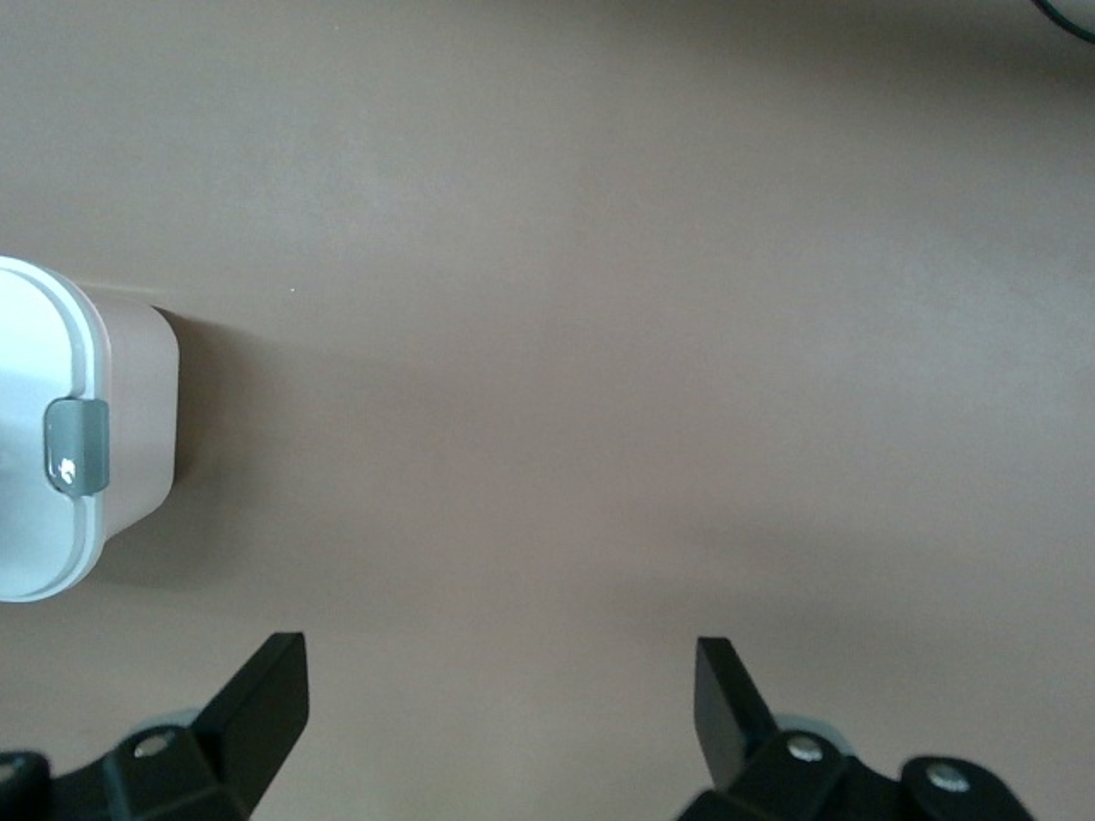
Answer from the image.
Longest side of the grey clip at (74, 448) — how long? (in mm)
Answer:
About 68 mm.
